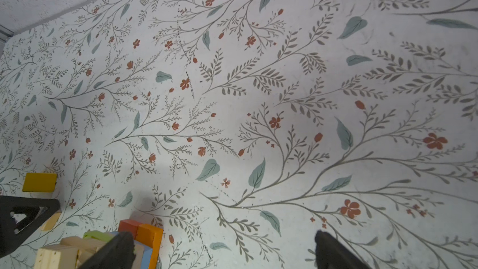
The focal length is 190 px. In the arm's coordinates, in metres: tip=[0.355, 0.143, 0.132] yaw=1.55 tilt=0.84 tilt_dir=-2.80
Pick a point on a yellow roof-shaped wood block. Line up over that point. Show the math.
Yellow roof-shaped wood block: pixel (40, 182)
Going straight down, the gripper lands at: (264, 219)
Offset right in the image ~ -0.368 m
Offset up in the image ~ 0.046 m
Image right, in the arm's axes = (cos(yaw), sin(yaw)) = (cos(1.55), sin(1.55)) = (0.021, 1.000)
Image up, in the arm's axes = (-sin(yaw), cos(yaw)) = (-1.000, 0.021)
Move = offset right * image right + offset up * image up = -0.368 * (0.021, 1.000) + 0.046 * (-1.000, 0.021) = (-0.054, -0.367) m
Target = tip + move = (0.355, 0.143) + (-0.054, -0.367) = (0.301, -0.224) m
Distance to move = sqrt((-0.054)**2 + (-0.367)**2) = 0.371 m
Lined up to begin with (within 0.02 m)? 0.371 >= 0.02, so no
